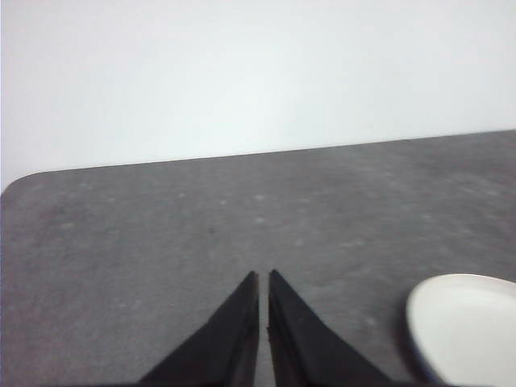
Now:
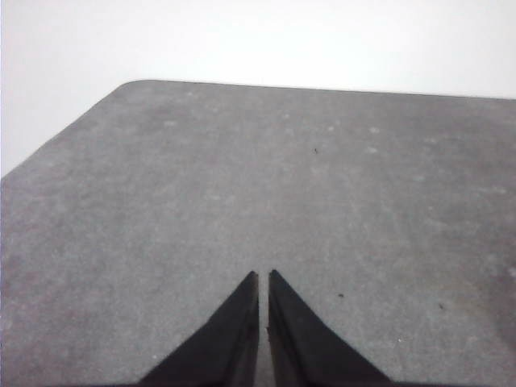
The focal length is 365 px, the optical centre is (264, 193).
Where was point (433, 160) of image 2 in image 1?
[307, 219]
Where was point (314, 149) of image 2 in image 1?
[209, 227]
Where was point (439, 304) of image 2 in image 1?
hidden
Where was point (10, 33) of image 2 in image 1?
out of view
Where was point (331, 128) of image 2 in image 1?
[223, 201]
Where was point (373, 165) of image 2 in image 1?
[260, 234]
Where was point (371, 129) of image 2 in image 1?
[256, 195]
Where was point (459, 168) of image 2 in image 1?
[327, 223]
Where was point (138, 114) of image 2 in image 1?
[32, 219]
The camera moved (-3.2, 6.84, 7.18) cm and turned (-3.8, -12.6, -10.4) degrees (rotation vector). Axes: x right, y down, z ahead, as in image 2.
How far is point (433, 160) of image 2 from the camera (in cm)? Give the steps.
Same point in image 1: (307, 219)
Lens distortion: small
With the camera's turn undone = (307, 219) rotated by (3.8, 12.6, 10.4) degrees = (388, 211)
Parallax in y = 211 - 160 = 51 px
Pixels from centre = 211 - 193 = 18 px
Depth = (focal length * move down - pixels from centre * move ahead) / parallax = (365 * 6.84 - 18 * 7.18) / 51 = (2496.6 - 129.24) / 51 = 2367.36 / 51 = 46.4 cm
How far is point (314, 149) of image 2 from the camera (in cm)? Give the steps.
Same point in image 1: (209, 227)
Lens distortion: small
With the camera's turn undone = (209, 227) rotated by (3.8, 12.6, 10.4) degrees = (286, 199)
Parallax in y = 199 - 149 = 50 px
Pixels from centre = 199 - 193 = 6 px
Depth = (focal length * move down - pixels from centre * move ahead) / parallax = (365 * 6.84 - 6 * 7.18) / 50 = (2496.6 - 43.08) / 50 = 2453.52 / 50 = 49.1 cm
